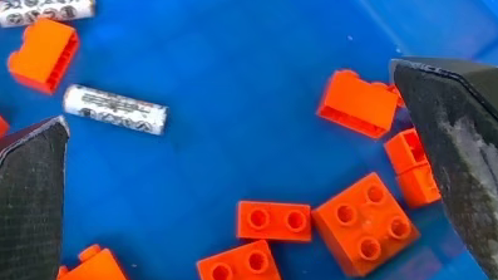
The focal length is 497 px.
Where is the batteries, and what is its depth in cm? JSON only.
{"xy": [114, 109], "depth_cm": 21.5}
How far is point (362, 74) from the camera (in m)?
0.237
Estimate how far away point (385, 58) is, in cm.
23.8
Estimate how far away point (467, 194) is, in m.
0.077
